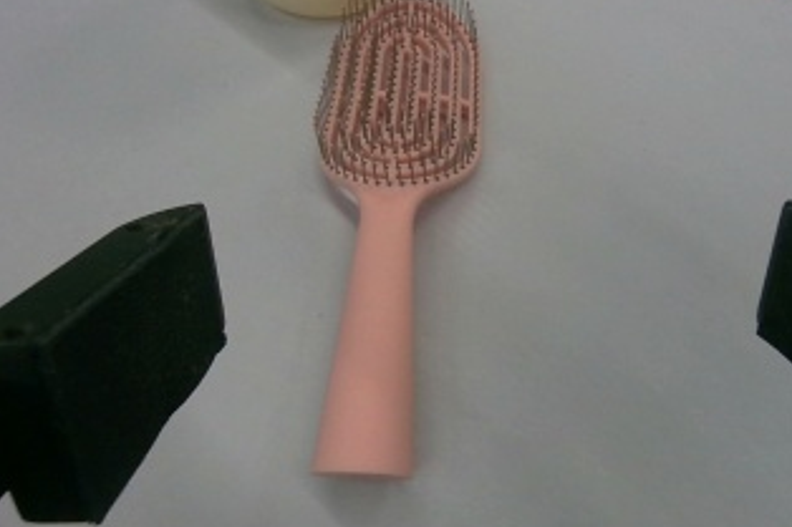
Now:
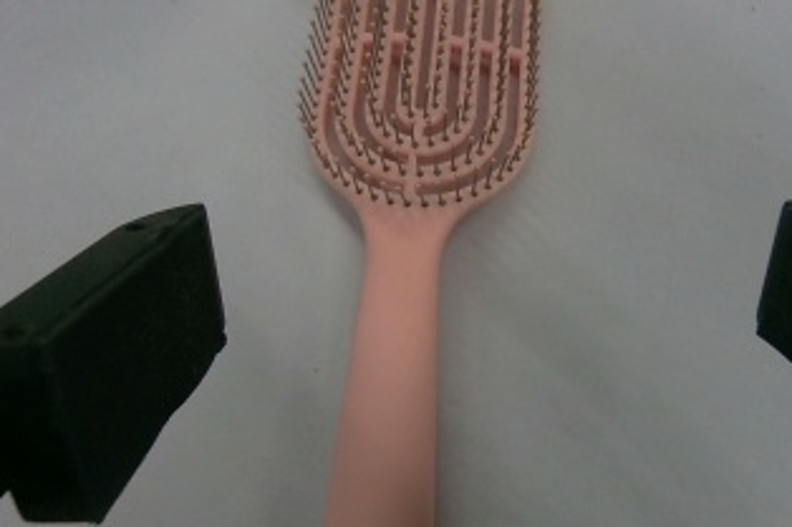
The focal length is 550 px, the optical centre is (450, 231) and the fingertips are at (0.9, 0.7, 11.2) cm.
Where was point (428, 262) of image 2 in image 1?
[404, 222]
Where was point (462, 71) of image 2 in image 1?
[427, 113]
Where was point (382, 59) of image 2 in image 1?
[371, 106]
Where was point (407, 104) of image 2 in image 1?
[389, 130]
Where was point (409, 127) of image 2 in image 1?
[391, 144]
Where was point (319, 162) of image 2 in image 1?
[326, 168]
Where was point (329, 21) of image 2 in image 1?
[334, 89]
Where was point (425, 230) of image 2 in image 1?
[402, 198]
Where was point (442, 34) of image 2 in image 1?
[413, 90]
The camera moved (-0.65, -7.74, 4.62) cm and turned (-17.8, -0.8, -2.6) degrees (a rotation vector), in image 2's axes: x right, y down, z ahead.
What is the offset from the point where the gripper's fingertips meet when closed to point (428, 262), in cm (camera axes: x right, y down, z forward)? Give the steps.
Match in image 1: (404, 222)
Lens distortion: small
With the camera's turn undone = (404, 222) rotated by (17.8, 0.8, 2.6) degrees = (414, 43)
Shift in y = 43 - 262 = -219 px
Pixels from centre = 43 - 231 = -188 px
Depth = (focal length * move down - pixels from centre * move ahead) / shift = (550 * (-7.74) - (-188) * 4.62) / (-219) = (-4257 - (-868.56)) / (-219) = -3388.44 / (-219) = 15.5 cm
Right of the camera = (x - centre x) * depth / focal length = (428 - 450) * 15.5 / 550 = -0.6 cm
Down from the camera = (y - centre y) * depth / focal length = (262 - 231) * 15.5 / 550 = 0.9 cm
From the fingertips = (right, down, depth) - fingertips = (-0.6, 0.9, 15.5) - (0.9, 0.7, 11.2) = (-1.5, 0.2, 4.3) cm
If I closed now, would that point be between the fingertips? no
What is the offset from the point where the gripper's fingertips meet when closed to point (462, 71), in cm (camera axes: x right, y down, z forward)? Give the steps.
Match in image 1: (427, 113)
Lens distortion: small
With the camera's turn undone = (427, 113) rotated by (17.8, 0.8, 2.6) degrees = (443, -86)
Shift in y = -86 - 71 = -157 px
Pixels from centre = -86 - 231 = -317 px
Depth = (focal length * move down - pixels from centre * move ahead) / shift = (550 * (-7.74) - (-317) * 4.62) / (-157) = (-4257 - (-1464.54)) / (-157) = -2792.46 / (-157) = 17.8 cm
Right of the camera = (x - centre x) * depth / focal length = (462 - 450) * 17.8 / 550 = 0.4 cm
Down from the camera = (y - centre y) * depth / focal length = (71 - 231) * 17.8 / 550 = -5.2 cm
From the fingertips = (right, down, depth) - fingertips = (0.4, -5.2, 17.8) - (0.9, 0.7, 11.2) = (-0.5, -5.9, 6.6) cm
If I closed now, would that point be between the fingertips? no
